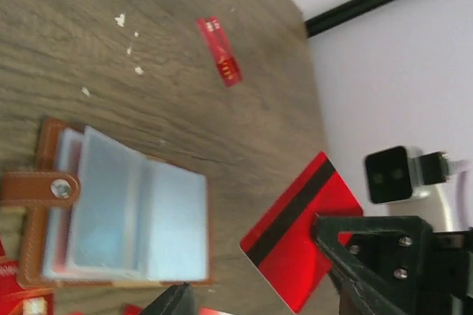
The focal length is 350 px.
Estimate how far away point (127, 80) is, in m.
0.290
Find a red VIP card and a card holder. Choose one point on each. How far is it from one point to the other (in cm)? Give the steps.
Red VIP card: at (212, 31), depth ≈ 42.5 cm
Card holder: at (131, 209), depth ≈ 24.9 cm
Gap across the image ≈ 20.6 cm
Depth gap = 42.5 - 24.9 = 17.6 cm
Distance = √(gap across the image² + depth gap²) = √(20.6² + 17.6²) = 27.1 cm
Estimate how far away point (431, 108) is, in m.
0.682
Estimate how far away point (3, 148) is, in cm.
19.7
